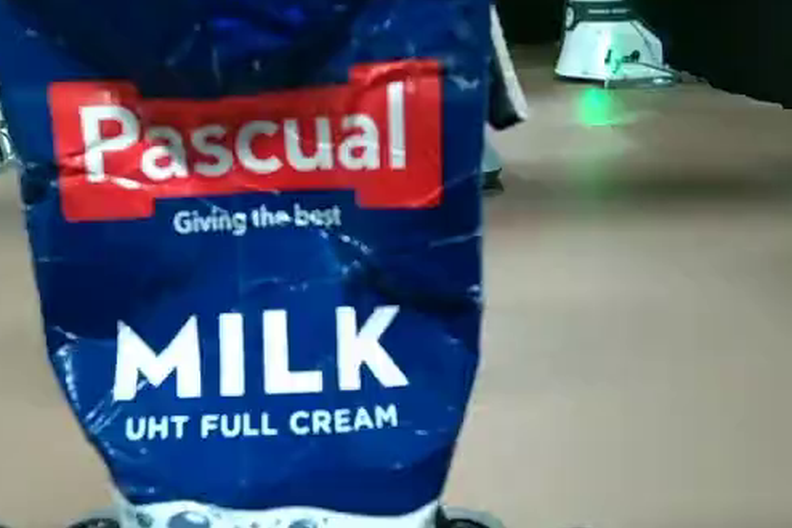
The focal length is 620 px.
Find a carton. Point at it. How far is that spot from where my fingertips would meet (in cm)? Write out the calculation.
Where the fingertips would meet: at (305, 472), depth ≈ 15.6 cm
Carton: at (255, 231), depth ≈ 8.4 cm
Forward = object depth − fingertip depth = 8.4 − 15.6 = -7.2 cm
Right of the fingertips ≈ -0.3 cm
Down from the fingertips ≈ -5.6 cm
Straight-line distance = √(forward² + right² + down²) = √((-7.2)² + (-0.3)² + (-5.6)²) = 9.1 cm
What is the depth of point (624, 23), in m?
1.15
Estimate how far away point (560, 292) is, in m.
0.45
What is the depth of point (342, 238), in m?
0.09
